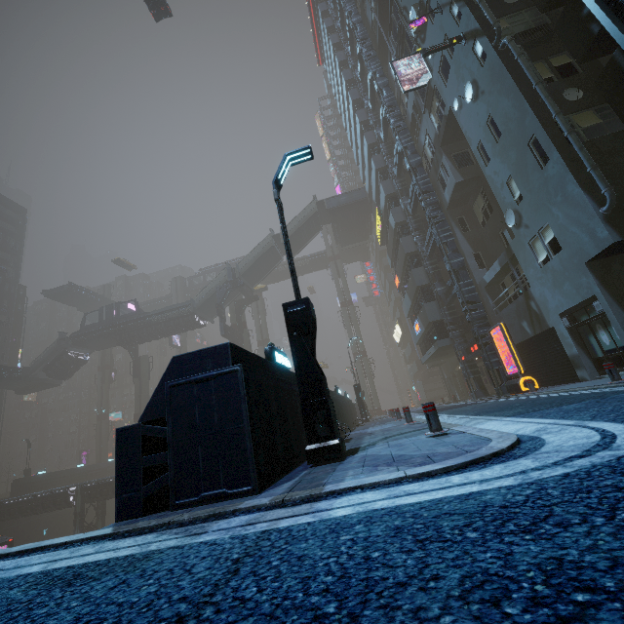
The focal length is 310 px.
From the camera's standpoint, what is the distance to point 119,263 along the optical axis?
55.8m

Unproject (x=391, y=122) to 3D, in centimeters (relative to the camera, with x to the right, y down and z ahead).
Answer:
(589, -1405, 2311)

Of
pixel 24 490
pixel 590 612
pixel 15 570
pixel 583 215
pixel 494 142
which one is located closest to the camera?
pixel 590 612

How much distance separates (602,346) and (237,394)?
1442cm

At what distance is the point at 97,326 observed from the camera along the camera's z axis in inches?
1634

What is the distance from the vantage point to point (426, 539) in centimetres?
157

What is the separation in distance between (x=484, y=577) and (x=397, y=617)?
0.37m

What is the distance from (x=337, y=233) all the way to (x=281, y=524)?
46558 millimetres

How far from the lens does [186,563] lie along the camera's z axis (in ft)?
6.51

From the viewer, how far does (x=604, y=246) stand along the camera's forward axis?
1027cm

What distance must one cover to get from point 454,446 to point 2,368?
54.3 metres

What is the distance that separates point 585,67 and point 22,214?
80.7m

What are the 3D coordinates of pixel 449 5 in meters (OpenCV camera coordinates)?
(6.82, -15.15, 15.41)

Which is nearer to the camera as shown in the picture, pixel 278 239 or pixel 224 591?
pixel 224 591

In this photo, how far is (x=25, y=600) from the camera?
195 cm

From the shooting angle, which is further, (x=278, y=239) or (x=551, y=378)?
(x=278, y=239)

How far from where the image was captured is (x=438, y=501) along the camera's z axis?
6.89 feet

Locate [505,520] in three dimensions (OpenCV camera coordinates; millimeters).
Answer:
(987, 1062, 1592)

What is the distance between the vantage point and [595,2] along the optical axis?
689 cm

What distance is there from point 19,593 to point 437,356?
29.5m

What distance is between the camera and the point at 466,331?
76.4 ft

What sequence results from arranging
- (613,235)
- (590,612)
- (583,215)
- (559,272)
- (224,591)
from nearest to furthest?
(590,612), (224,591), (613,235), (583,215), (559,272)

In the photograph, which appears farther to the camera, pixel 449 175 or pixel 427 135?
pixel 427 135
